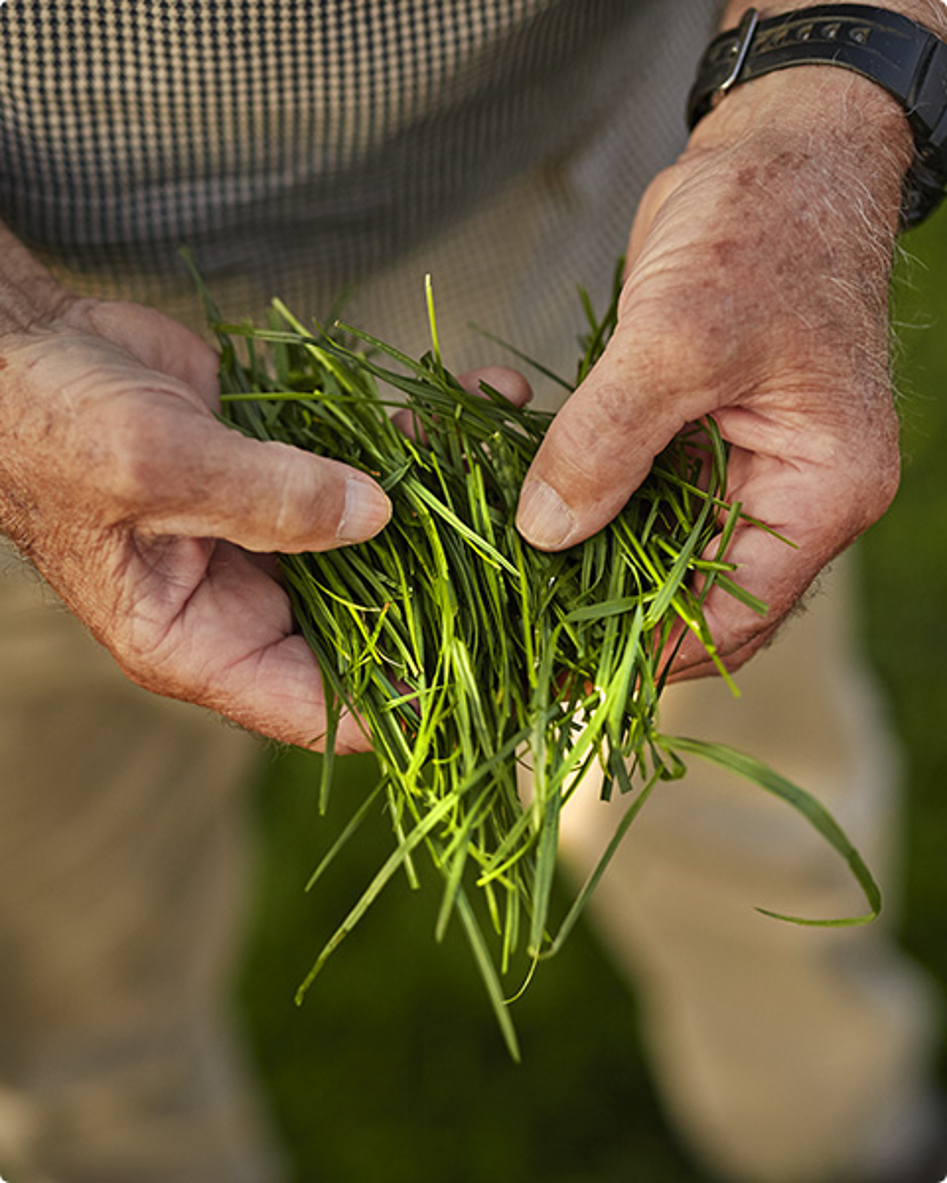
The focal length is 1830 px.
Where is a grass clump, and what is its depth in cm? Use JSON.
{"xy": [490, 624], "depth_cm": 49.9}
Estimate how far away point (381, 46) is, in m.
0.547
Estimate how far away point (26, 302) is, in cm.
52.3
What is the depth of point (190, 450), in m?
0.465
